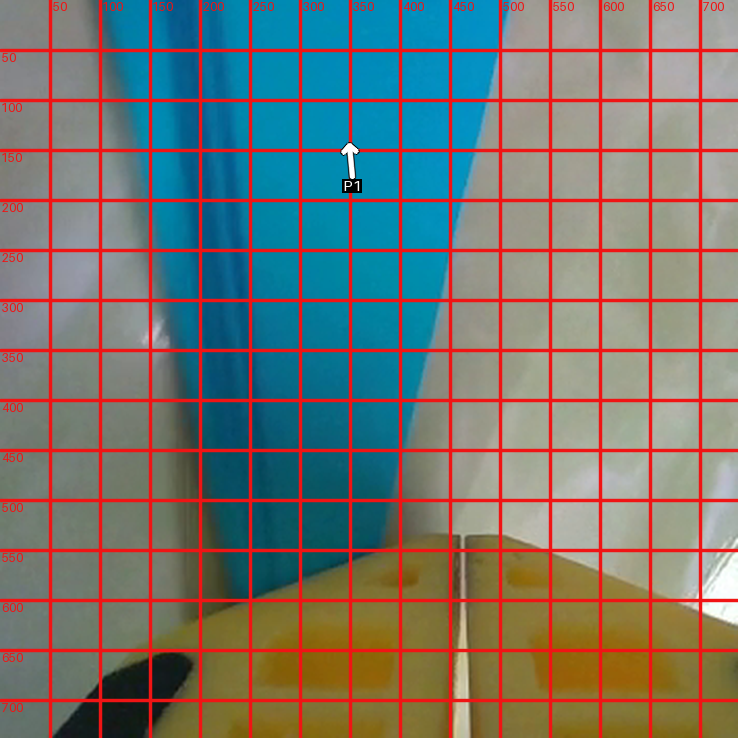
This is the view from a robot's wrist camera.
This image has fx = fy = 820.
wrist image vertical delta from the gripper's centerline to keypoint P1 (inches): up by 1.8
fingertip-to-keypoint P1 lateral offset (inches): left by 0.4
